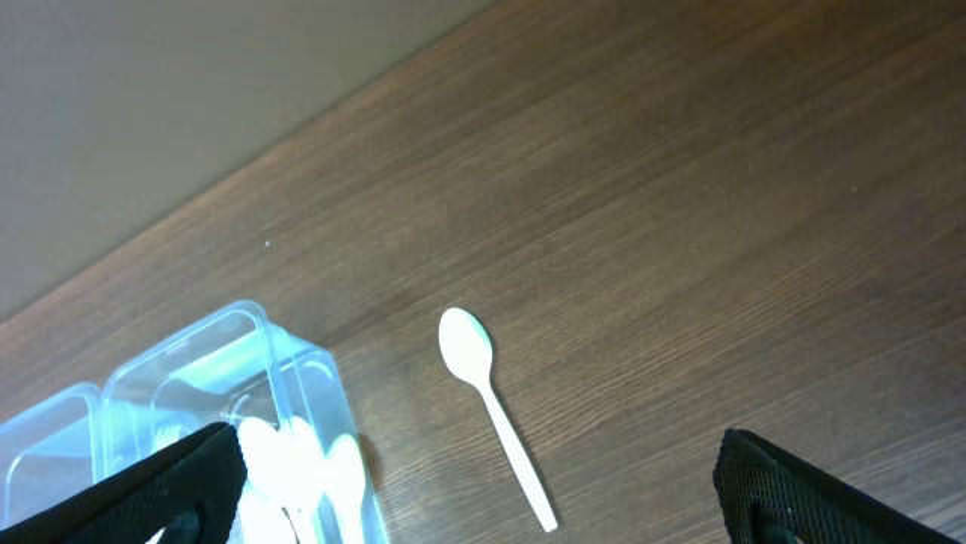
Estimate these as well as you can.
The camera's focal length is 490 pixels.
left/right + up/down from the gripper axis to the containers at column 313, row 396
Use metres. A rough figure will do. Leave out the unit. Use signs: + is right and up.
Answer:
-0.13, -0.18
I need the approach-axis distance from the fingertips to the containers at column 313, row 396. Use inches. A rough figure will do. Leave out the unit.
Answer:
9
